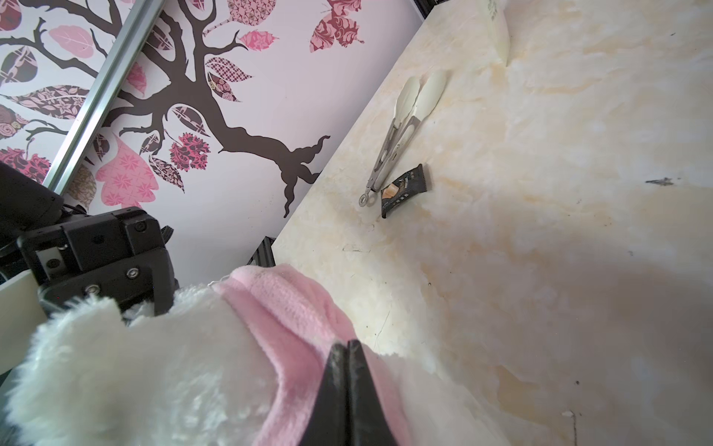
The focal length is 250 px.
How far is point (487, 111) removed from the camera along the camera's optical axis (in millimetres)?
348

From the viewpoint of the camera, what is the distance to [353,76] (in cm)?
65.9

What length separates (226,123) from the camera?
1.945 ft

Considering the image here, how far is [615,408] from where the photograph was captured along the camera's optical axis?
16.4 centimetres

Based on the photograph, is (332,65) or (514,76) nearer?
(514,76)

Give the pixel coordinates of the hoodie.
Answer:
(285, 309)

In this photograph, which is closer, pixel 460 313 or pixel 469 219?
pixel 460 313

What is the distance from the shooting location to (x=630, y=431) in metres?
0.16

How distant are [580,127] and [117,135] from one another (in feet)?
2.53

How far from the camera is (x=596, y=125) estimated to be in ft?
0.80

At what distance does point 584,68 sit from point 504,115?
0.270 ft

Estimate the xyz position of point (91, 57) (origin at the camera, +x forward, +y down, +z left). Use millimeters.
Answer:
(467, -270, 477)

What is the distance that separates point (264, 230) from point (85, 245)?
1.867 feet

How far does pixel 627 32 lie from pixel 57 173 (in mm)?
894

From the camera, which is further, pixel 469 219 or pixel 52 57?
pixel 52 57

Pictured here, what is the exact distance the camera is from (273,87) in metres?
0.60

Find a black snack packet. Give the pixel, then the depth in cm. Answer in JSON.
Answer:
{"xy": [403, 188], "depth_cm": 37.4}

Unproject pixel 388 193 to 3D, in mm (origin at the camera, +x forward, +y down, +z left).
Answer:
(396, -26, -67)

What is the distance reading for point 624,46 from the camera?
0.842 ft
